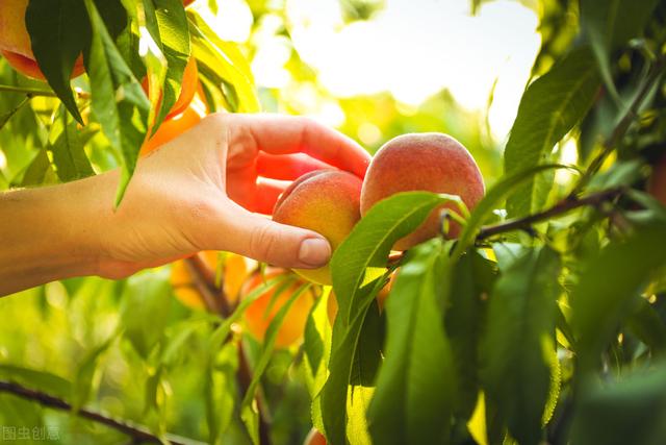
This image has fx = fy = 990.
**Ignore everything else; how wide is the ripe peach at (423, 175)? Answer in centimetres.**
6.8 cm.

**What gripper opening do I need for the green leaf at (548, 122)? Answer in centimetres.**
3.1 cm.

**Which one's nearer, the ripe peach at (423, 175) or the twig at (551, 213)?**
The twig.

